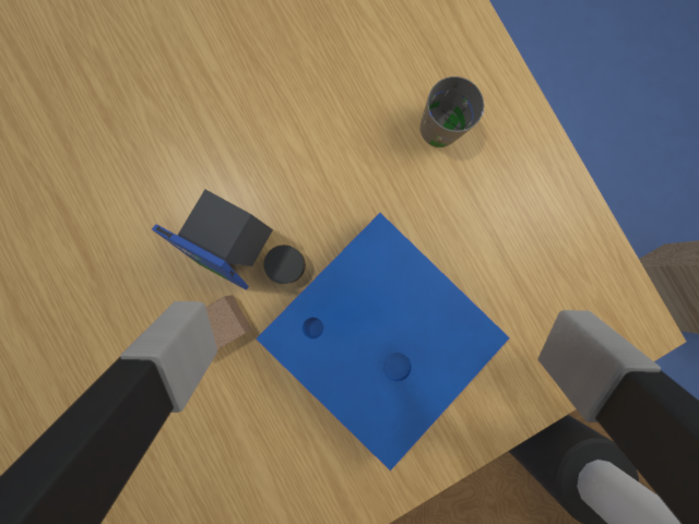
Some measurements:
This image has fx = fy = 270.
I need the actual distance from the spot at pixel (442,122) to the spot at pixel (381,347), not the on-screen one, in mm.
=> Around 260 mm.
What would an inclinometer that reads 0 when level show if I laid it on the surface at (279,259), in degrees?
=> Around 0°.
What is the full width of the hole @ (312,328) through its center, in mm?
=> Around 21 mm.
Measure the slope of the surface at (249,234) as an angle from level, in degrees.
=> Around 90°.
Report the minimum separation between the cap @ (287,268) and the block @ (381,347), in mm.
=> Around 14 mm.
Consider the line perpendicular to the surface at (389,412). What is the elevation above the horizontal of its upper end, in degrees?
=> Around 90°.
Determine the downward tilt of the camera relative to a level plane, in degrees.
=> Around 86°.
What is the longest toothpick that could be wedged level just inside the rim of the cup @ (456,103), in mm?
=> Around 55 mm.
